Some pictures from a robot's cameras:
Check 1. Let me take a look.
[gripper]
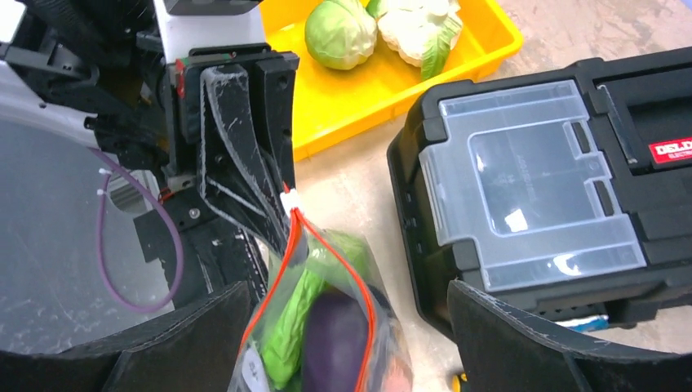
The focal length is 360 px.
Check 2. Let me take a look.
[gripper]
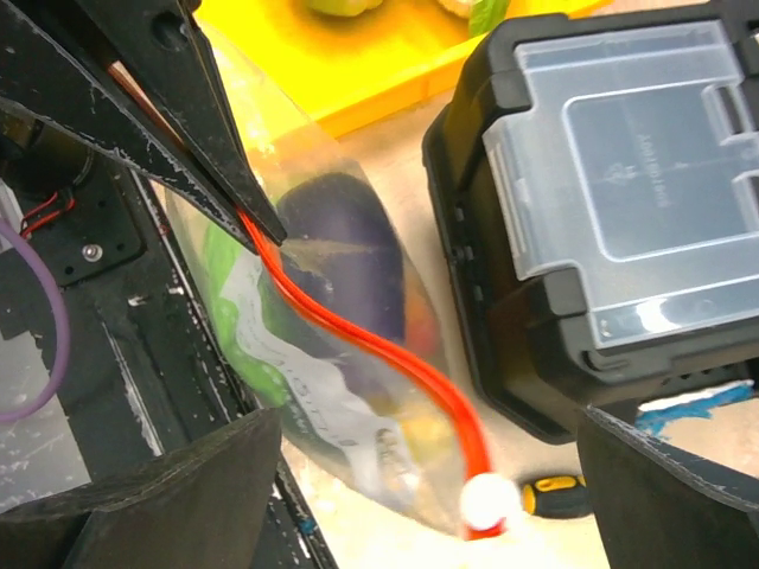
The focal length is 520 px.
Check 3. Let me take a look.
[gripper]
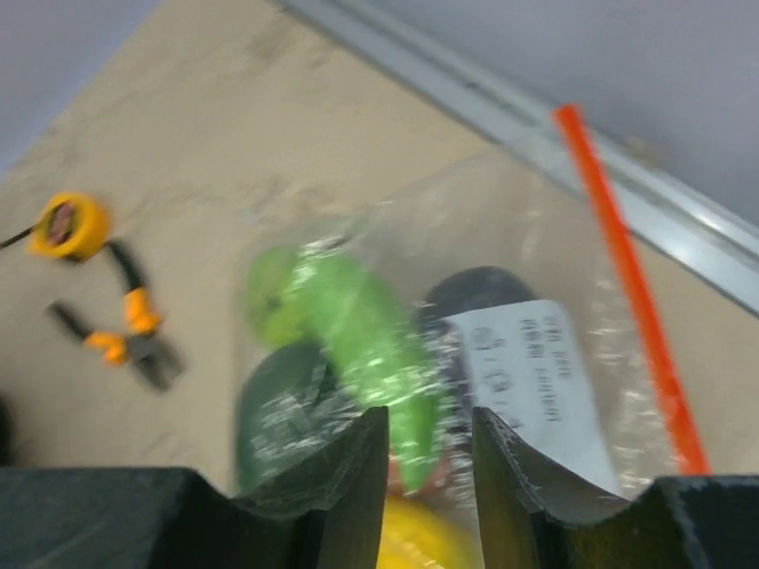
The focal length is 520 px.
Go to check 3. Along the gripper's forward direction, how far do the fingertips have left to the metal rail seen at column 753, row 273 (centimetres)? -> 14.5 cm.
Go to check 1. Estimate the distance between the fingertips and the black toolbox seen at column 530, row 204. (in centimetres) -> 15.6 cm.
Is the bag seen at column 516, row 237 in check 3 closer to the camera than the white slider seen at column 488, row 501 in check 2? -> No.
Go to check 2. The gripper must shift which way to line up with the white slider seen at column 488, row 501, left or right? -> Right.
